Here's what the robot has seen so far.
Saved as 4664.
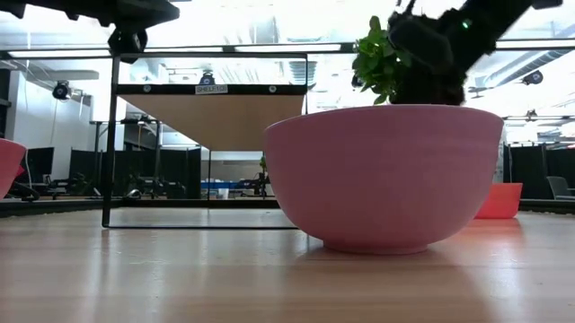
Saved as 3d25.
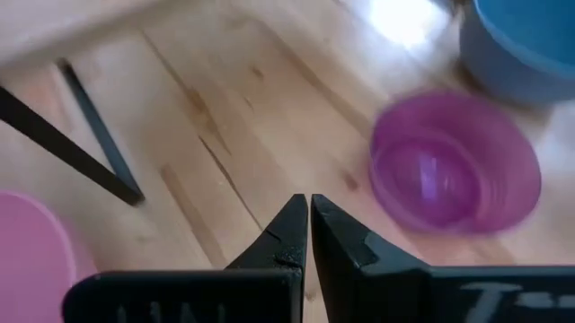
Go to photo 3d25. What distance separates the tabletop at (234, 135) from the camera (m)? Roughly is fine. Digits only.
0.27
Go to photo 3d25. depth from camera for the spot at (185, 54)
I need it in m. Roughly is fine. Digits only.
0.31
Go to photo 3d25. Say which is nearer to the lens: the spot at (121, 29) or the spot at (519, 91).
spot at (519, 91)
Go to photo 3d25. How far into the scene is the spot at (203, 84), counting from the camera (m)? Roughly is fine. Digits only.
0.29
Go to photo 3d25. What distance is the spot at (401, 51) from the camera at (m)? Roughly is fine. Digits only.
0.31
